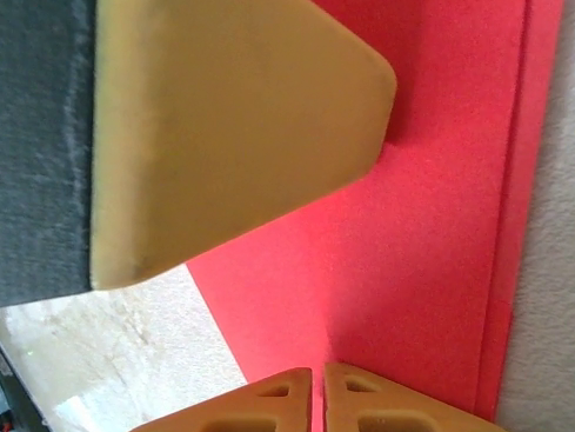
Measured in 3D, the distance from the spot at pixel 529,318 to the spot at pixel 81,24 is 6.3 centimeters.
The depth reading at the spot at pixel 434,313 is 7.2 centimeters.
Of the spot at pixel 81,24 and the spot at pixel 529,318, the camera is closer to the spot at pixel 81,24.
